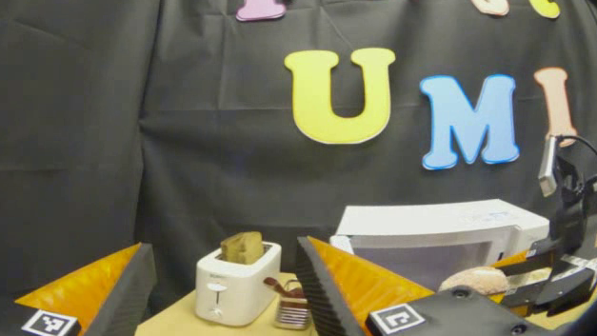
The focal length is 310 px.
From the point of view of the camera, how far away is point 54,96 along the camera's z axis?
573 millimetres

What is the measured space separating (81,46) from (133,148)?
1.335 ft

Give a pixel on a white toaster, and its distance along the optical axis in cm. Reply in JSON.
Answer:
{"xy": [235, 279], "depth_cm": 54.8}

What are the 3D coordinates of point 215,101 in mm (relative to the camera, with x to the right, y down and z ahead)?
(-263, -241, 925)

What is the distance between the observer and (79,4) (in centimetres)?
58.9

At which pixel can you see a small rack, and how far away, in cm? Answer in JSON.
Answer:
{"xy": [292, 312], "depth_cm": 58.0}

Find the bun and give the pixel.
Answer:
[474, 281]

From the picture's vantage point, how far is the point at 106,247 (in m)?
0.76

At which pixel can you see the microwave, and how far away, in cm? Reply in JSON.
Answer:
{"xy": [440, 227], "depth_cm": 54.4}

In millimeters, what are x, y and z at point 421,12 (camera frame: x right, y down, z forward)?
(467, -563, 875)

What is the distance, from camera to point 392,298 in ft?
0.33

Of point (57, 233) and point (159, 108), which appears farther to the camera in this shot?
point (159, 108)

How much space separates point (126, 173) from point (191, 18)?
0.70 meters

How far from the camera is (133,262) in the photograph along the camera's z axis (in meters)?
0.12

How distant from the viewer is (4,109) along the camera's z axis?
0.43 m

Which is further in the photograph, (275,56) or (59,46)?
(275,56)

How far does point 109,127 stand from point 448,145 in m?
1.03

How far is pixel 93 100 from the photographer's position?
0.70 metres

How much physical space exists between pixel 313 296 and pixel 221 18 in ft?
3.62

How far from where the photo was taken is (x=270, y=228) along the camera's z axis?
0.92 meters
